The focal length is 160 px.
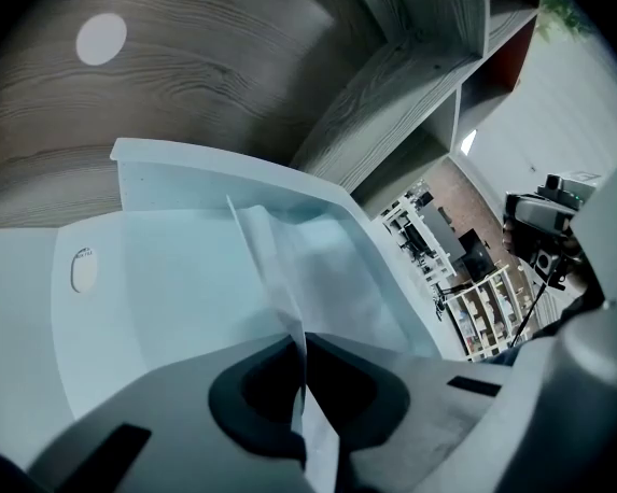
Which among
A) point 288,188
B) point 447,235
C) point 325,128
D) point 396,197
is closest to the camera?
point 288,188

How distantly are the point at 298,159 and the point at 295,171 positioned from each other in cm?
15.5

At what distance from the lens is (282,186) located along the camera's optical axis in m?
0.118

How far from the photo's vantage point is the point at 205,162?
3.10 inches

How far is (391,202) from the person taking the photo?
1.385 ft

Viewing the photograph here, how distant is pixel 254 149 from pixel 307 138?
0.309 feet

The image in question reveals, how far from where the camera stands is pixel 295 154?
281 mm

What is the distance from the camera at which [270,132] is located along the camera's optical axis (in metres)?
0.220

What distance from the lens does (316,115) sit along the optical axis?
229mm

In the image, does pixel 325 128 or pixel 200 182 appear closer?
pixel 200 182

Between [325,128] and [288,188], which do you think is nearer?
[288,188]

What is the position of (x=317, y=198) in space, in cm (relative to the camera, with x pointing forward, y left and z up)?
(15.3, -0.8, 4.6)

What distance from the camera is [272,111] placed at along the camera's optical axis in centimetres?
19.1

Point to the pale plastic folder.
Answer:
(165,292)

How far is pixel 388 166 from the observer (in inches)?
15.87

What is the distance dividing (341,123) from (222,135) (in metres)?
0.173

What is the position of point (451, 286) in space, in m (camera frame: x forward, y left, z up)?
(3.162, -3.463, -0.929)

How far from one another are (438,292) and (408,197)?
268.5 centimetres
